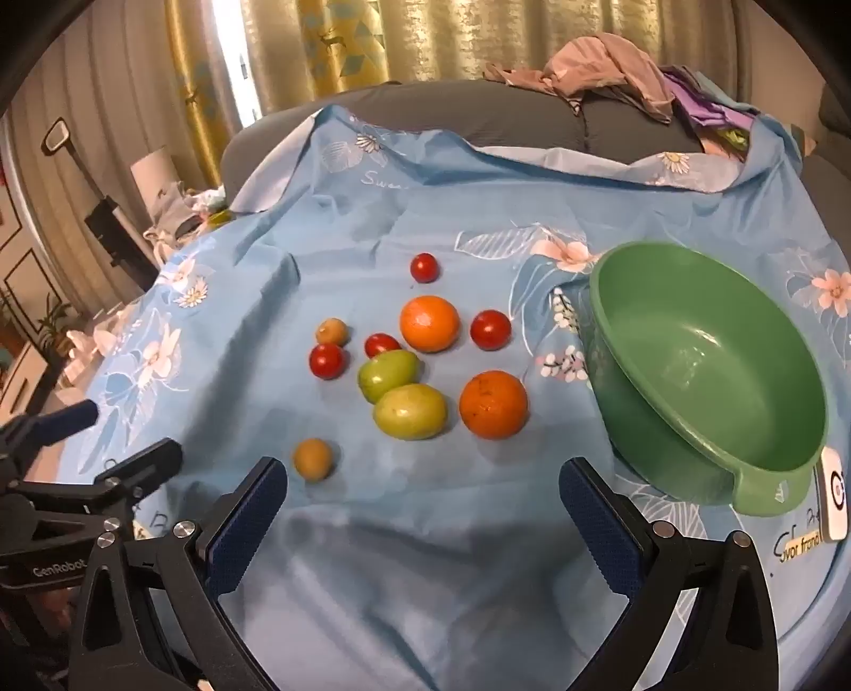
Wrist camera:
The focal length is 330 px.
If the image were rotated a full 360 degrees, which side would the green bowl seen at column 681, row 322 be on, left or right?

right

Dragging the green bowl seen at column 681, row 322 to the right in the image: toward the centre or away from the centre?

away from the centre

